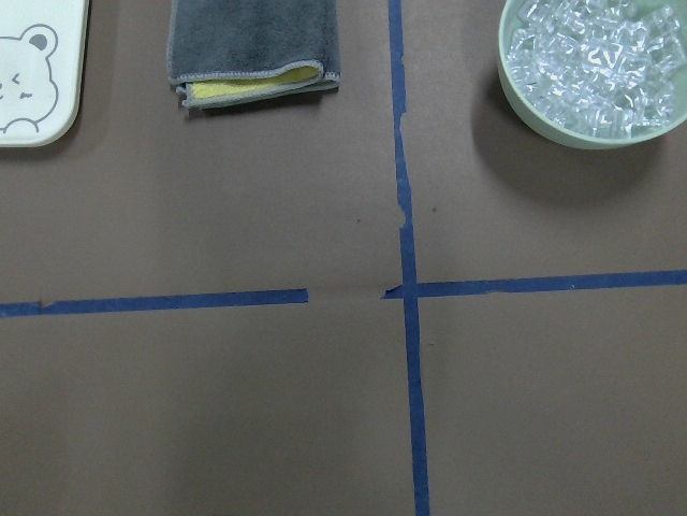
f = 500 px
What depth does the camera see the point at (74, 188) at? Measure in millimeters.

370 mm

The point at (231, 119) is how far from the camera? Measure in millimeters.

373 mm

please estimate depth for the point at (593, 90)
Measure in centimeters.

32.9 cm

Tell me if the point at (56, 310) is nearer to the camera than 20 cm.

no

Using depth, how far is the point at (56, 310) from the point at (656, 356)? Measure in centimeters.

41.9 cm

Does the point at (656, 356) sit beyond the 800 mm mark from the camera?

no

